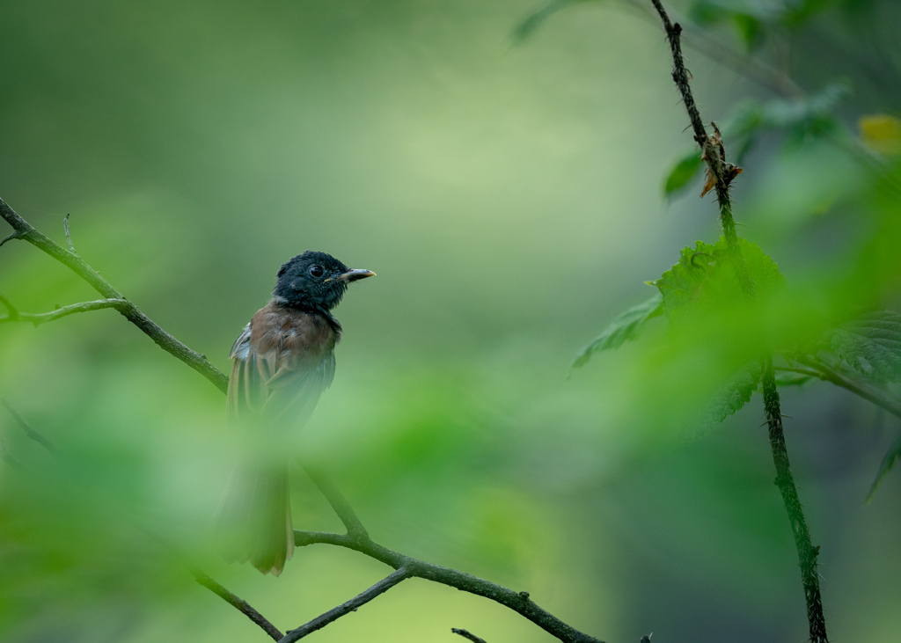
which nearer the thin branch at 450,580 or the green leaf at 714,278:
green leaf
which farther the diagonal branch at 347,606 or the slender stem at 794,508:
diagonal branch
